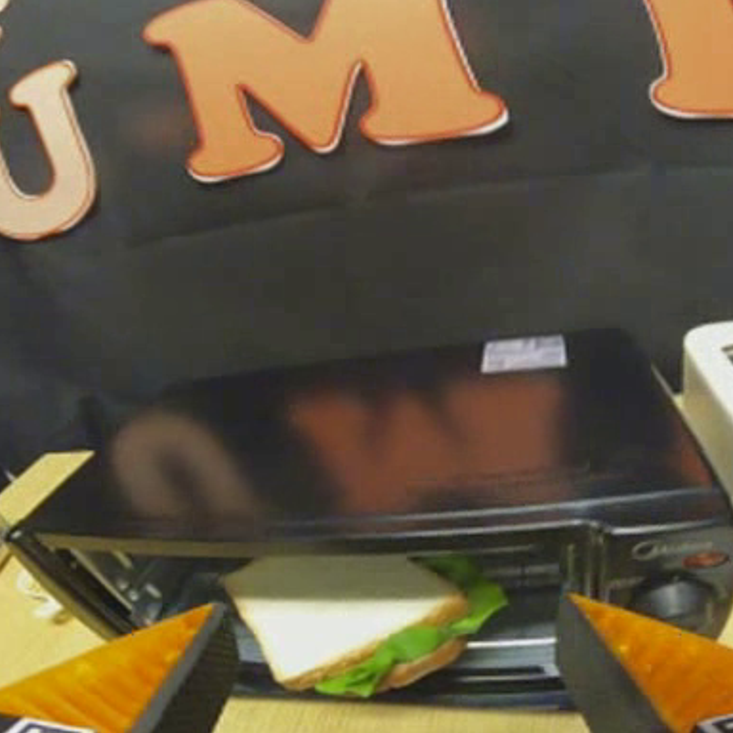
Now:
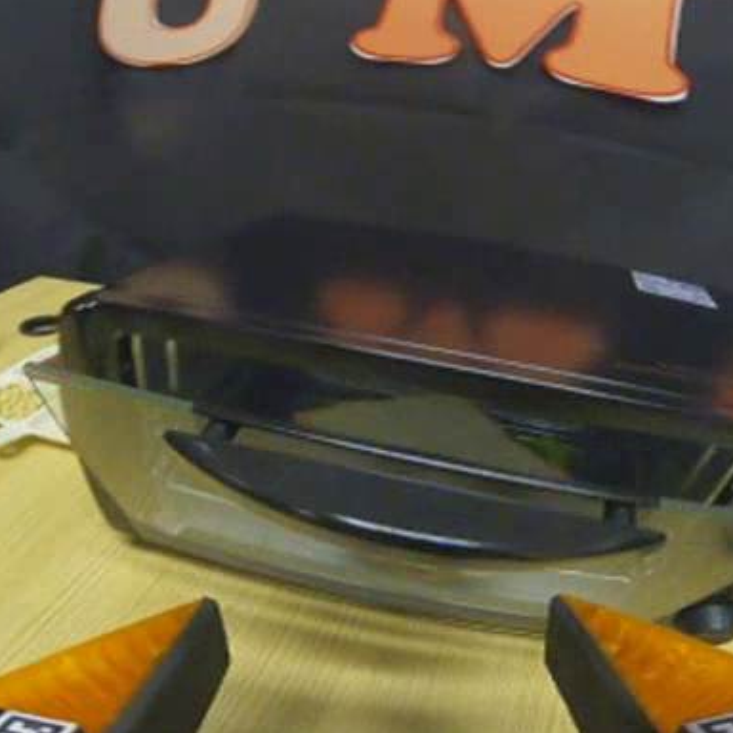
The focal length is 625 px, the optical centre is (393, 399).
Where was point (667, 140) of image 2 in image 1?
[518, 165]
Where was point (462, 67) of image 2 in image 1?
[296, 162]
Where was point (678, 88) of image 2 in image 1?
[497, 111]
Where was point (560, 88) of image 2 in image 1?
[390, 152]
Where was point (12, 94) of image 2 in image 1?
out of view
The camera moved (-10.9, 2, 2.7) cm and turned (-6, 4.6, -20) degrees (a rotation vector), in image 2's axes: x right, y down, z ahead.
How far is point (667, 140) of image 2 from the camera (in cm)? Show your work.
Same point in image 1: (518, 165)
Lens distortion: too large to triangulate
Depth ~ 61.1 cm
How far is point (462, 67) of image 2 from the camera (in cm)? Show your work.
Same point in image 1: (296, 162)
Lens distortion: too large to triangulate
Depth ~ 62.9 cm
